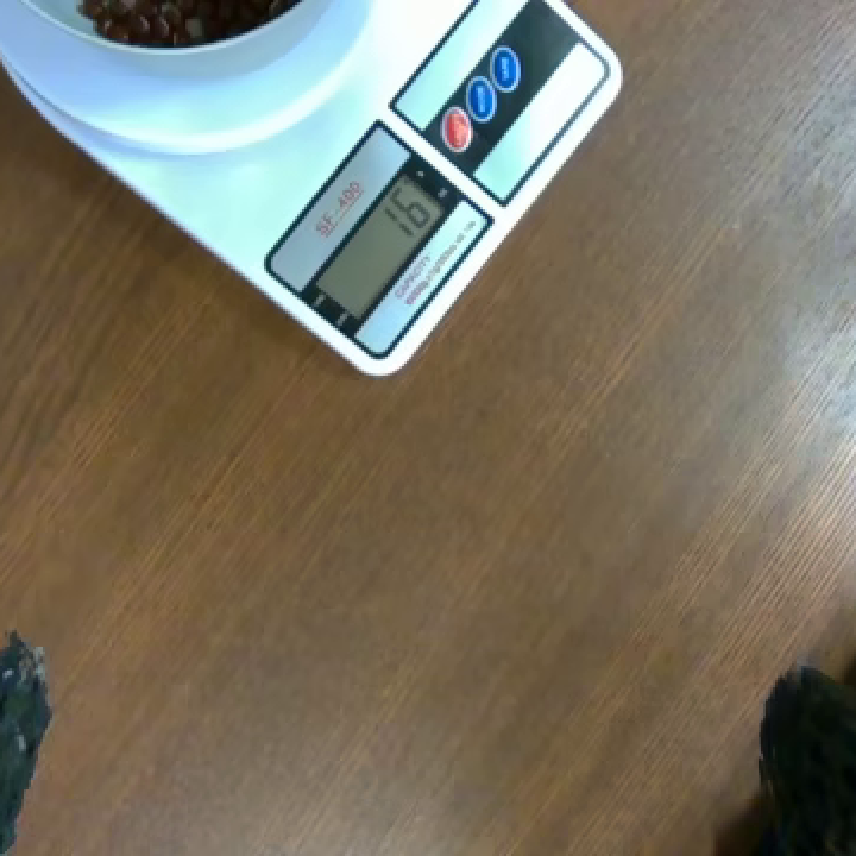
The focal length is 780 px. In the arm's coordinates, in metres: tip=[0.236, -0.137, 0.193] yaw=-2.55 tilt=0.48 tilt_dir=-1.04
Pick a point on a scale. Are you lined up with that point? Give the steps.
Scale: pixel (476, 143)
Spot straight below the gripper: (396, 528)
Offset right in the picture ≈ 0.028 m
Offset up in the picture ≈ 0.144 m
Picture right, in the arm's axes = (cos(yaw), sin(yaw)) = (cos(-2.55), sin(-2.55)) = (-0.830, -0.558)
Picture up, in the arm's axes = (-sin(yaw), cos(yaw)) = (0.558, -0.830)
Move = offset right × picture right + offset up × picture up = 0.028 × (-0.830, -0.558) + 0.144 × (0.558, -0.830) = (0.057, -0.135) m
Goal = tip + move = (0.236, -0.137) + (0.057, -0.135) = (0.293, -0.272) m
Distance to move = √(0.057² + (-0.135)²) = 0.147 m
Lined up (within 0.02 m)? 0.147 ≥ 0.02, so no
